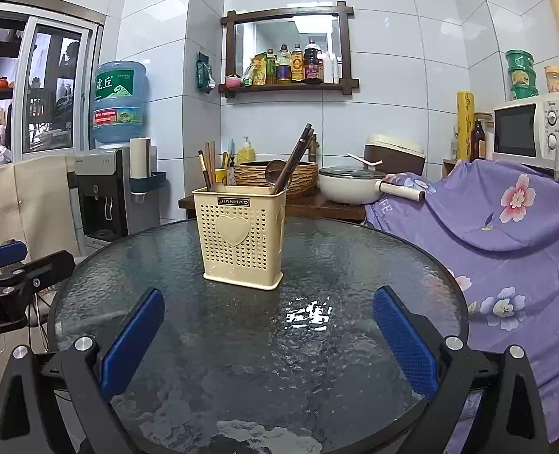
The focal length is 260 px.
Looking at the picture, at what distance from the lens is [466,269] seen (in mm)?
623

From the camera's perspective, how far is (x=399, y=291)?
40.5cm

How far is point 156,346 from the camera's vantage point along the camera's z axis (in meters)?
0.272

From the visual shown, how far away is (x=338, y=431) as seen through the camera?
17.6cm

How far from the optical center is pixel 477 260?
23.76 inches

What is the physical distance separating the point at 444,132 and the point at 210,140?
1.316 metres

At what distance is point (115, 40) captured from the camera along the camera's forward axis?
3.227ft

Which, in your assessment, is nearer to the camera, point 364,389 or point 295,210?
point 364,389

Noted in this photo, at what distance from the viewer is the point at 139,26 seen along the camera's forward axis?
95.0cm

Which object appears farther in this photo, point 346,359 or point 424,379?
point 346,359

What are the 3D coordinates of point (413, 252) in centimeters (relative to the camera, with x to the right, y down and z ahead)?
(31.4, 6.4, 55.3)

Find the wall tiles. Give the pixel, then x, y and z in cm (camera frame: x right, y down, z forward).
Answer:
[387, 23], at (63.2, -112.7, 104.9)

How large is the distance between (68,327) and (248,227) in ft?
1.056

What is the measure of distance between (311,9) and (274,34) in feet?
0.884

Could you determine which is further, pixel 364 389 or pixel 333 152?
pixel 333 152

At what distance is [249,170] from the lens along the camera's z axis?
104.2 cm

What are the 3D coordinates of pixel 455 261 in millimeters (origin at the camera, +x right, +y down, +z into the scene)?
(535, 113, 663)

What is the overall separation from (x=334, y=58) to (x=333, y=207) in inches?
33.16
